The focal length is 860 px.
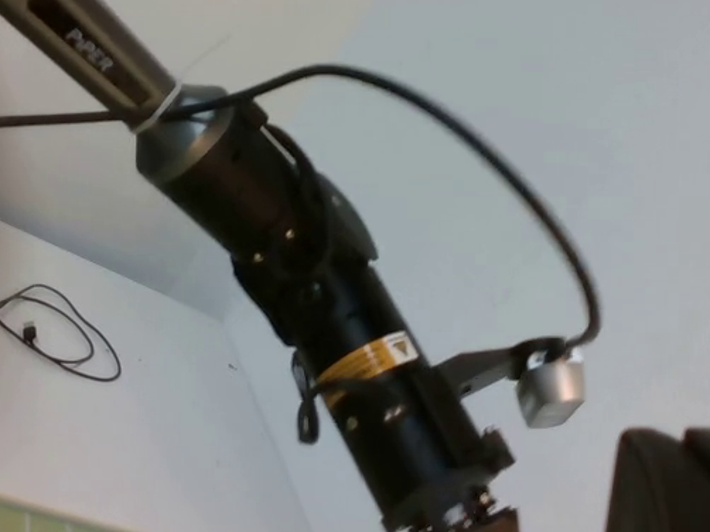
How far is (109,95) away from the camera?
38.2 cm

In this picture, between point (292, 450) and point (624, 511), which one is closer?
point (624, 511)

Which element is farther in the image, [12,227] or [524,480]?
[12,227]

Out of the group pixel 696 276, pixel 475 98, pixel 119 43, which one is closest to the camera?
pixel 119 43

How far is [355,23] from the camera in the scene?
1435 millimetres

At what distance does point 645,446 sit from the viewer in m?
0.11

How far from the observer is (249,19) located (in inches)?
52.60

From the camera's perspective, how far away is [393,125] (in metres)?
1.26

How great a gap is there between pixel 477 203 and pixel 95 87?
725 millimetres

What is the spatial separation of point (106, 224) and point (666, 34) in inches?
36.98

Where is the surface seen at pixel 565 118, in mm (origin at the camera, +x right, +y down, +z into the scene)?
(239, -169, 987)

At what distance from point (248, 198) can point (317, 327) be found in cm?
6.9

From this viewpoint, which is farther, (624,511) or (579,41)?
(579,41)

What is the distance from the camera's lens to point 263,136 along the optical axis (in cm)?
41.7

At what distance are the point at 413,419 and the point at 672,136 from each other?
0.59 meters

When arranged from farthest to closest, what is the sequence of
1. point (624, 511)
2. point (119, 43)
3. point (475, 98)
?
point (475, 98)
point (119, 43)
point (624, 511)

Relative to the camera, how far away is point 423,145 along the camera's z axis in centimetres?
118.6

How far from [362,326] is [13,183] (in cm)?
108.7

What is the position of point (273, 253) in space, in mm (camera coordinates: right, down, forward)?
(-39, -6, 413)

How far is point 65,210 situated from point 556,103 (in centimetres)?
81.6

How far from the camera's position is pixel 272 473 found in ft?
3.69

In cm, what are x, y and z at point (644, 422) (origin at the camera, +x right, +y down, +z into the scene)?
(25.5, 13.8, 76.9)

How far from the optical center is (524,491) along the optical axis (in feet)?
2.76
